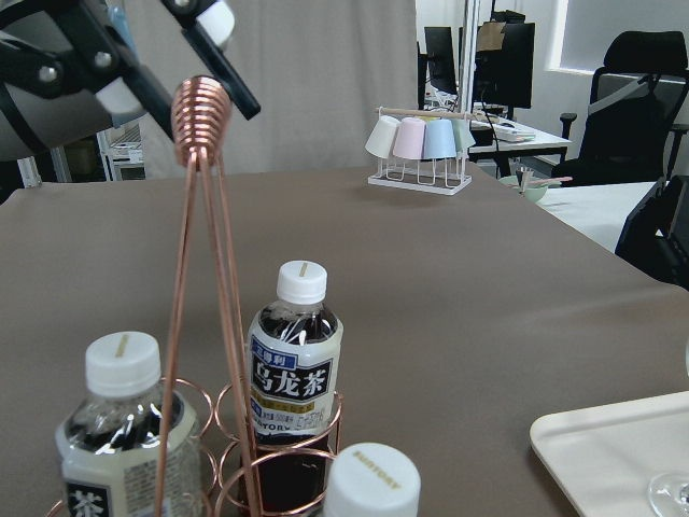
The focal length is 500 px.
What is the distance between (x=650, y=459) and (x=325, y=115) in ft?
5.512

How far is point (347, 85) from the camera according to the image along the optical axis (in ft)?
6.168

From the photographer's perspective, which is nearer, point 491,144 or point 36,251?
point 36,251

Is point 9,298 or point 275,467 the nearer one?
point 275,467

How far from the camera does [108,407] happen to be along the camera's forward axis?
0.244 meters

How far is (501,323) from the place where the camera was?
644 millimetres

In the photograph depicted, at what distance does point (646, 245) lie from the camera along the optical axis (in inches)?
31.87

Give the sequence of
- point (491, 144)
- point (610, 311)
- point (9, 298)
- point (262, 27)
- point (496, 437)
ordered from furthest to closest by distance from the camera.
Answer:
point (491, 144) > point (262, 27) > point (9, 298) > point (610, 311) > point (496, 437)

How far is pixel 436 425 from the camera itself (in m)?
0.480

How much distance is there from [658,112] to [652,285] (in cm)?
261.6

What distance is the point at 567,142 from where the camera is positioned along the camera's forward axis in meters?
2.121

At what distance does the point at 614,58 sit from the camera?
9.445ft

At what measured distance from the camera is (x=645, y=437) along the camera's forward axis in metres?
0.456

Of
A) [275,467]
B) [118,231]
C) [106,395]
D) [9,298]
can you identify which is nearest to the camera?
[106,395]

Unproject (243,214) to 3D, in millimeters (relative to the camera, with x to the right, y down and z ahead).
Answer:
(-218, -90, 1064)

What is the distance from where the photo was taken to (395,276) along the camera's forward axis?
0.776 meters

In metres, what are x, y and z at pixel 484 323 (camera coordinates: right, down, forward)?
(0.180, 0.086, 0.645)

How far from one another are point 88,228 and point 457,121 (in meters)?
0.834

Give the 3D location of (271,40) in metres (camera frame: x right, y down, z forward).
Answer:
(-0.266, -0.779, 1.789)

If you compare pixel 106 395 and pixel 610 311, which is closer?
pixel 106 395

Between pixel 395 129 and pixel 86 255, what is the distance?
0.702m

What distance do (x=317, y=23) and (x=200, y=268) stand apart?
4.270ft

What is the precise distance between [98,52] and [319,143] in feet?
5.702
